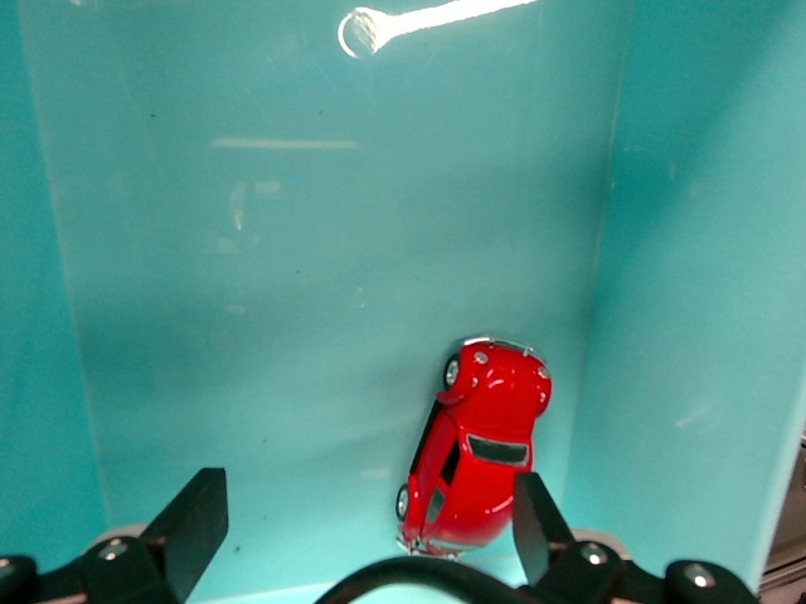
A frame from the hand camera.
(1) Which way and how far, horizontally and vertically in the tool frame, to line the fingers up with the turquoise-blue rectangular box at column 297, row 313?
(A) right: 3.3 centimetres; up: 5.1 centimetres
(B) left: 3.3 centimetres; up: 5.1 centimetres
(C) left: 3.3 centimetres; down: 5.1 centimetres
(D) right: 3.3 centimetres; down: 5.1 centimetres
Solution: B
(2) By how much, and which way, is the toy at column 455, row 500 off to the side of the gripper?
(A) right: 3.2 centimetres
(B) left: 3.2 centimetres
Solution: A
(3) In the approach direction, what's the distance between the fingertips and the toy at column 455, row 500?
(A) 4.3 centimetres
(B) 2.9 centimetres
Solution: A
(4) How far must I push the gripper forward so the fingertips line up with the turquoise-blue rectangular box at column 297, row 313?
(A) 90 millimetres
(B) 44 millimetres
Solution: B
